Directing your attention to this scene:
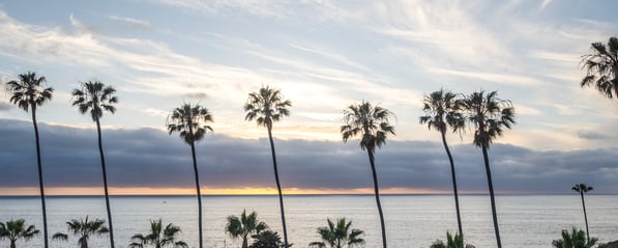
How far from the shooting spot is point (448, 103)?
50833 mm

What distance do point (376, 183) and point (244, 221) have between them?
1266cm

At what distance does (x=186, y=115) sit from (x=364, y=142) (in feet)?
58.2

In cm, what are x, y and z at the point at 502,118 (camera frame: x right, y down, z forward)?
(1677, -45, 4800)

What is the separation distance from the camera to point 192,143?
5483 centimetres

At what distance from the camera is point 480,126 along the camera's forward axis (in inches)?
1892

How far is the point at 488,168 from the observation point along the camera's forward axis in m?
47.2

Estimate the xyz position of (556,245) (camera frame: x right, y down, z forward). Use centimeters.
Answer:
(1695, 830, 3799)

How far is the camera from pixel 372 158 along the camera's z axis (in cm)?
5133

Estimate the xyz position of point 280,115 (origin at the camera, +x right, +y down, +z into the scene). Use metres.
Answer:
(-2.87, -0.82, 54.65)

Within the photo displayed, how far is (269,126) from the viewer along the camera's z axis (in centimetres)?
5437

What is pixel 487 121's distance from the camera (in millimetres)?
48124

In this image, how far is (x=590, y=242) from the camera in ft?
122

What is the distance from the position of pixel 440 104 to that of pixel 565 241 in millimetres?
17451

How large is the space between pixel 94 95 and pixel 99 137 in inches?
158

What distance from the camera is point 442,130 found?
1999 inches

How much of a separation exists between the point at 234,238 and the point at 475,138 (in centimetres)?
2398

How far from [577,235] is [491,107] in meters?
14.1
